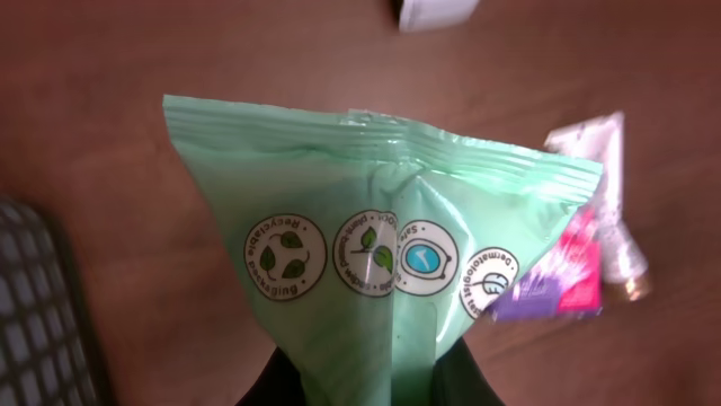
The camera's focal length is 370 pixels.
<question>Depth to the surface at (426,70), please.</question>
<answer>17.0 in.</answer>
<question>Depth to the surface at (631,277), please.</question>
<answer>16.4 in.</answer>
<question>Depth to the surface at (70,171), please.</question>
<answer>14.9 in.</answer>
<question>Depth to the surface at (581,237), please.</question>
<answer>15.7 in.</answer>
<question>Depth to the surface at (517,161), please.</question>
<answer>3.6 in.</answer>
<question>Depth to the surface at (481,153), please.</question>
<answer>3.6 in.</answer>
